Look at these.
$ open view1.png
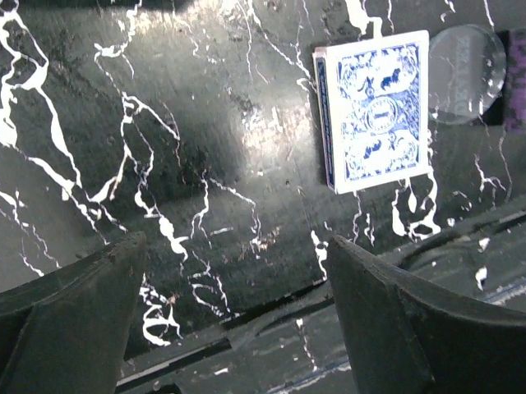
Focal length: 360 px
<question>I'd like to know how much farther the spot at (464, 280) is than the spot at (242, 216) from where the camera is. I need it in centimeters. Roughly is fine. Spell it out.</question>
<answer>Seven centimetres</answer>
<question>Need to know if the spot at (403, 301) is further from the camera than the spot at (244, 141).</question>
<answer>No</answer>
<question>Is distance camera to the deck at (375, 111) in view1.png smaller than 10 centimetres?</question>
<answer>No</answer>
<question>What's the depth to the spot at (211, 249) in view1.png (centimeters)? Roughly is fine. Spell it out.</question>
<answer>Twenty-five centimetres</answer>
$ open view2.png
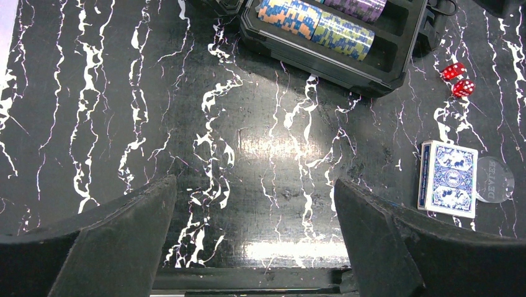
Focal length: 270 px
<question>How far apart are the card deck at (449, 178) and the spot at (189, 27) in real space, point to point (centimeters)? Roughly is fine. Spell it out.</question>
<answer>Thirty-nine centimetres</answer>
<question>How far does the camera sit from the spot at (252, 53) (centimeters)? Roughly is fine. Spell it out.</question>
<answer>Thirty-six centimetres</answer>
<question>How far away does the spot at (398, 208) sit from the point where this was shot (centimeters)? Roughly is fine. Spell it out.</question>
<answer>Ten centimetres</answer>
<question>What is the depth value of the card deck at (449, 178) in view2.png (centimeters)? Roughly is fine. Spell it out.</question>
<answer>Thirty-four centimetres</answer>
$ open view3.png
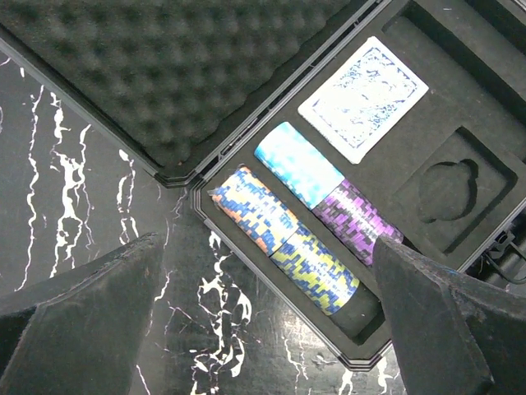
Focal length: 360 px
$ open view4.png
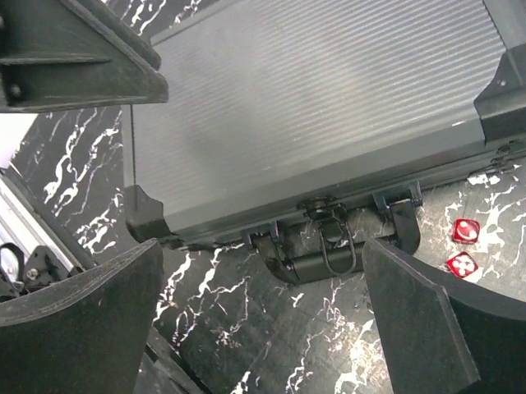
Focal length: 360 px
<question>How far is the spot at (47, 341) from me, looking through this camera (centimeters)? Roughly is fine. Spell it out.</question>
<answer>Seven centimetres</answer>
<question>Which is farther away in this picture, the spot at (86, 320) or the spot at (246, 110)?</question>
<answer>The spot at (246, 110)</answer>
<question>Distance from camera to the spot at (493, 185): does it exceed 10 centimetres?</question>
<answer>Yes</answer>
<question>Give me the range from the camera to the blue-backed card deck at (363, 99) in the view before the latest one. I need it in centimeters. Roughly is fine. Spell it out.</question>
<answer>Twenty-nine centimetres</answer>
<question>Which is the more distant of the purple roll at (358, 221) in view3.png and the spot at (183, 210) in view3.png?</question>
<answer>The spot at (183, 210) in view3.png</answer>
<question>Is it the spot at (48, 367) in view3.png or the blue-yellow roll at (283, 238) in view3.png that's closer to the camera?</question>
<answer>The spot at (48, 367) in view3.png</answer>
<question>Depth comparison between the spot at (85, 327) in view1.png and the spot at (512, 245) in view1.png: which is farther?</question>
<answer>The spot at (512, 245) in view1.png</answer>
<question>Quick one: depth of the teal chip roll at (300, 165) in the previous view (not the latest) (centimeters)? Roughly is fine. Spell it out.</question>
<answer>Twenty-eight centimetres</answer>
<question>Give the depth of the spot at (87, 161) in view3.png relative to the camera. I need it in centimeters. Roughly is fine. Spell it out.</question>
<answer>Thirty-six centimetres</answer>
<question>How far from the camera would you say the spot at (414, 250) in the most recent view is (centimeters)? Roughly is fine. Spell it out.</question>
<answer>Thirty centimetres</answer>
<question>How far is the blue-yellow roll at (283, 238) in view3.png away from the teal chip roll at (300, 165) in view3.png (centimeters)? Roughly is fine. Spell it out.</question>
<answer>Six centimetres</answer>
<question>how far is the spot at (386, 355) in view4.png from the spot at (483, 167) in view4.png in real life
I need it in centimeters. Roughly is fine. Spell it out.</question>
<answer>Twenty-one centimetres</answer>
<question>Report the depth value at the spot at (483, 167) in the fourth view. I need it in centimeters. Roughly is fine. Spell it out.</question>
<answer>Twenty-seven centimetres</answer>
